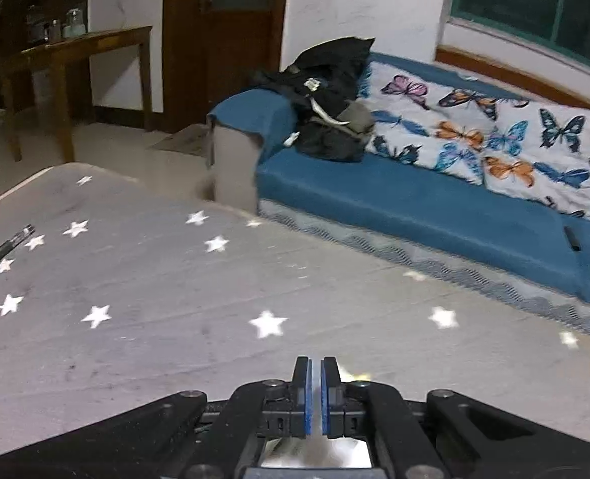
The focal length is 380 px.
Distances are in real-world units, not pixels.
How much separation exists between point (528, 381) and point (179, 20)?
2.446m

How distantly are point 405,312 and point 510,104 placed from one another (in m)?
1.451

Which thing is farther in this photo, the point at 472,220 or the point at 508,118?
the point at 508,118

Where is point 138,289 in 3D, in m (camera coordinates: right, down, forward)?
(-0.128, 0.038, 0.285)

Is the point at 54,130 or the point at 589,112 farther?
the point at 54,130

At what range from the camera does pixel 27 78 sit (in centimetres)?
282.2

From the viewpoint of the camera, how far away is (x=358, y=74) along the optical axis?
5.067ft

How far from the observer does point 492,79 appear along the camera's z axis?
1.638 meters

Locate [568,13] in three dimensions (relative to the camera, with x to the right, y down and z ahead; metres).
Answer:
(1.653, -1.475, 1.542)

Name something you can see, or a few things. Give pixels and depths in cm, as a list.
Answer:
- blue sofa [440,198]: 116.7 cm

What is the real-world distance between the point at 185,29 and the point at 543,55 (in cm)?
214.6

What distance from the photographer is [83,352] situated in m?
0.229

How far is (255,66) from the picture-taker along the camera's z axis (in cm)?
197.8

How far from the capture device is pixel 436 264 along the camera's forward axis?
1.065 metres

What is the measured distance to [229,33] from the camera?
1933 millimetres

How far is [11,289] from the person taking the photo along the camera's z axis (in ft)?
0.880

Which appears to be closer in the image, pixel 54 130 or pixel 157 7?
pixel 157 7

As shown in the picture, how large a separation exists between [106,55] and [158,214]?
2597 millimetres
